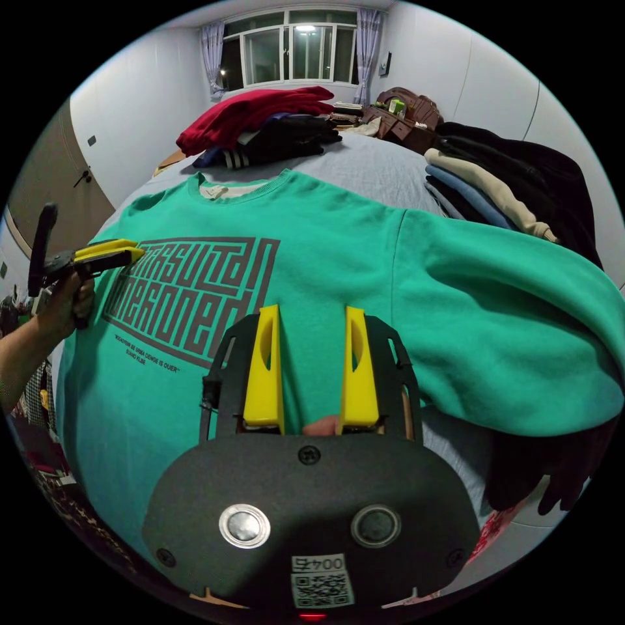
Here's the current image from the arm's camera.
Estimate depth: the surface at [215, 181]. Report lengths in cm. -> I'd estimate 27.3 centimeters.
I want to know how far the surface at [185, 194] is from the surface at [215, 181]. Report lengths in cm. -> Roughly 6.6 centimeters.
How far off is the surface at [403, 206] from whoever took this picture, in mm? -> Somewhere near 247 millimeters.
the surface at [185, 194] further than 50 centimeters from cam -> no
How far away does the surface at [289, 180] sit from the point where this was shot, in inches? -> Around 9.3 inches.
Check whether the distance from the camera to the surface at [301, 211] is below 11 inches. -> yes
